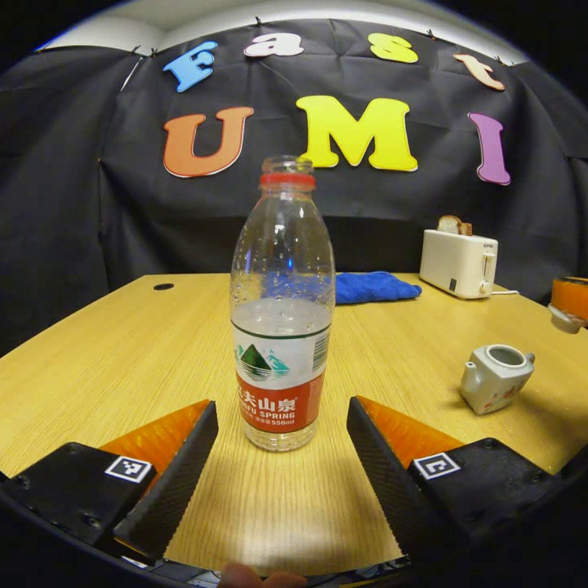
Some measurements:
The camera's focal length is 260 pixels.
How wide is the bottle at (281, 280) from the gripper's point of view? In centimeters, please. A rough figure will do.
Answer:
5 centimeters
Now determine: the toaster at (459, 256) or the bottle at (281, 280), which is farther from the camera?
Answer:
the toaster
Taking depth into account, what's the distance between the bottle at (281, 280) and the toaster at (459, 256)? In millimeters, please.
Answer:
517 millimeters
